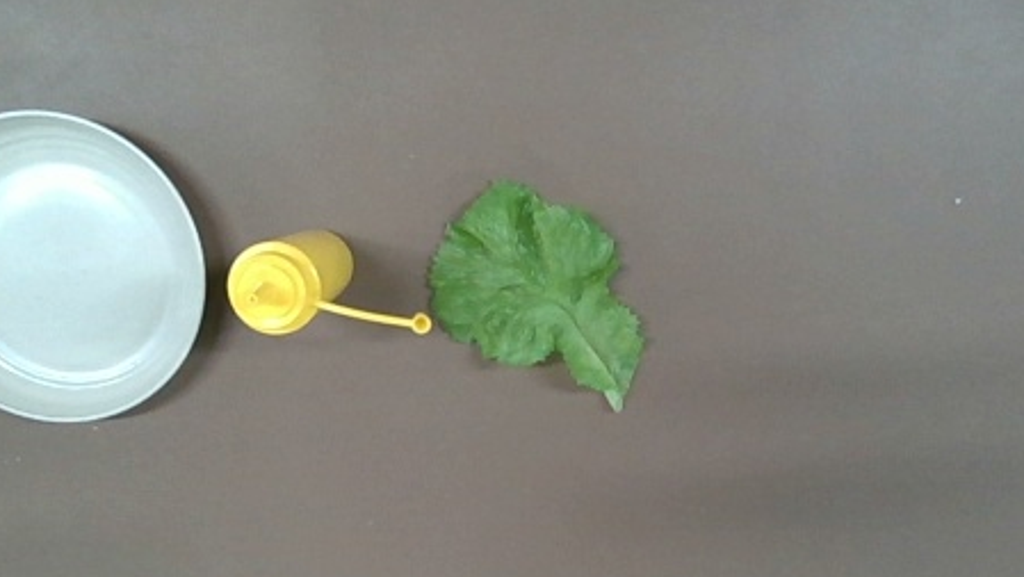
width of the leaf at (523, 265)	14.2 centimetres.
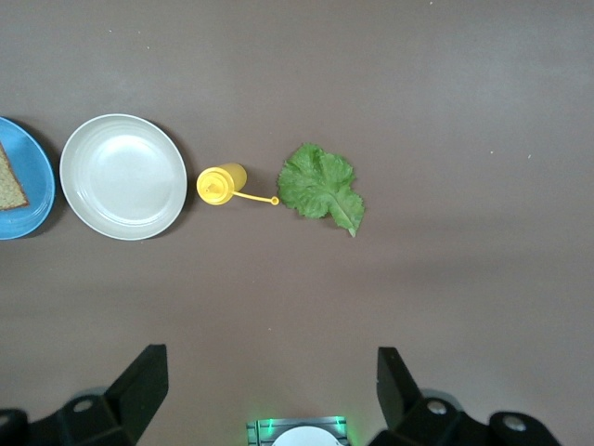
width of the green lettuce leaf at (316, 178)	14.3 centimetres.
